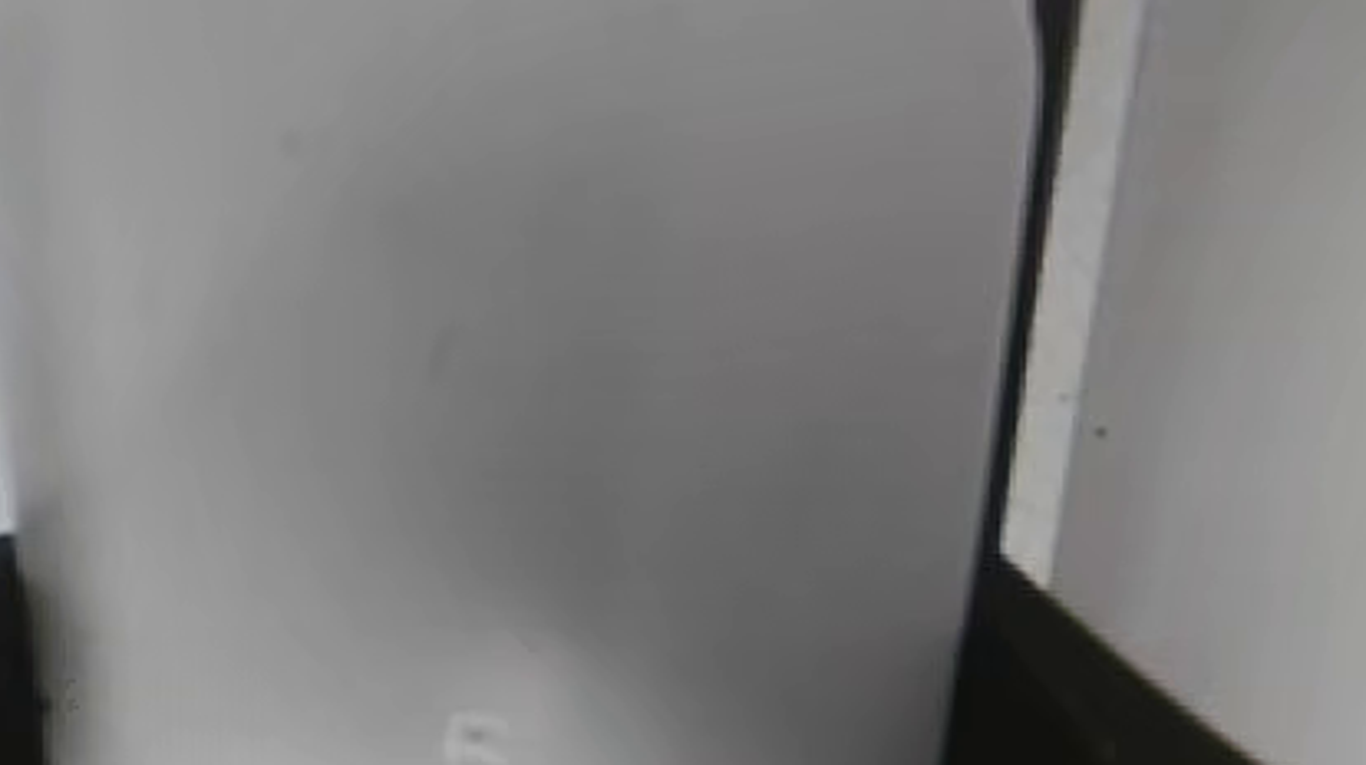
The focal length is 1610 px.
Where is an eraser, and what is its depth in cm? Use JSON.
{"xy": [483, 331], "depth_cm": 9.9}
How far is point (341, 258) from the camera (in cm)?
9.8
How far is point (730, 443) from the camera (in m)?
0.100
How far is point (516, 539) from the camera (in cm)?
10.3
